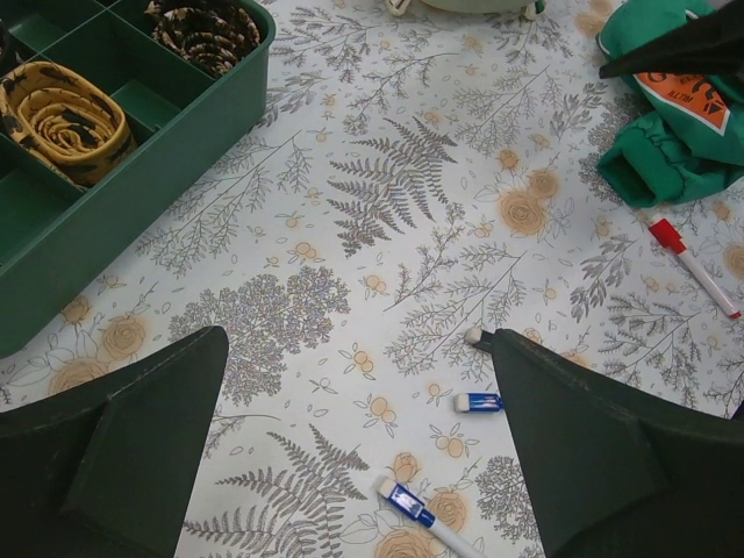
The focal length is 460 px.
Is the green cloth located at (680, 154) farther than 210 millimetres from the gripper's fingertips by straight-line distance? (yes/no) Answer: yes
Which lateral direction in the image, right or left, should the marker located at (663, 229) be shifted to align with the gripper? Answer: left
